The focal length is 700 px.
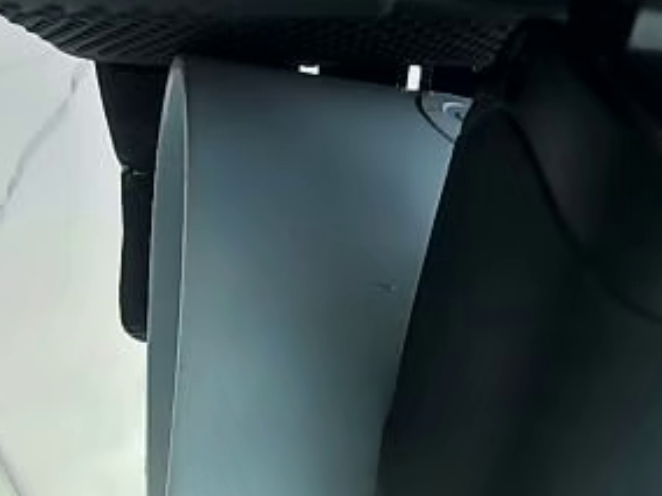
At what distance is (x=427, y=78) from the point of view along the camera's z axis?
0.113m

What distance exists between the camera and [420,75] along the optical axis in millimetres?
113

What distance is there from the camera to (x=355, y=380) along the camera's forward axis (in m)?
0.097

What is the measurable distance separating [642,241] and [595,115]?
0.011 m

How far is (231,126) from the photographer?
0.322 feet

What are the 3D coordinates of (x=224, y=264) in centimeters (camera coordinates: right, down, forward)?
(-1.4, 0.2, 9.3)

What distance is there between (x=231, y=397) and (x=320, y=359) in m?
0.013

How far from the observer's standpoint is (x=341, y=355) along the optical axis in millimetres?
96

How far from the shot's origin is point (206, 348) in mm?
94

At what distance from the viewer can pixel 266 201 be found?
0.095 meters

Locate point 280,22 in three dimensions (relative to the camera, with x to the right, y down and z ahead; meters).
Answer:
(-0.007, -0.031, 0.095)

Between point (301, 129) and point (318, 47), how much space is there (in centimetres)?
1.5

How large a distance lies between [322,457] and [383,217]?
3.3 centimetres

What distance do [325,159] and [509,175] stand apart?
0.038 m

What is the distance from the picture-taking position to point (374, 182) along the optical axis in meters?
0.099

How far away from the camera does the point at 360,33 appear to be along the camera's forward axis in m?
0.101

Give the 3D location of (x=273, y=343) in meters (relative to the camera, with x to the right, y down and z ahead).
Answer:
(-0.008, 0.013, 0.095)
